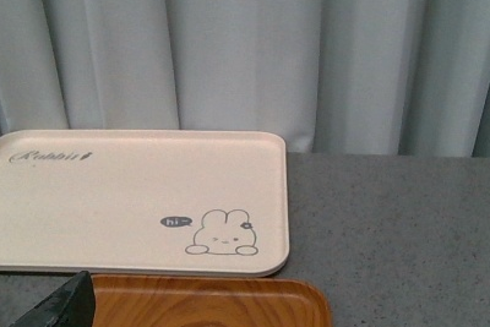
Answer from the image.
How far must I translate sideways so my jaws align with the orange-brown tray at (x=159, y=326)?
Best guess: 77 millimeters to the left.
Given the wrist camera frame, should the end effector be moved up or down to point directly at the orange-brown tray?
Shift down.
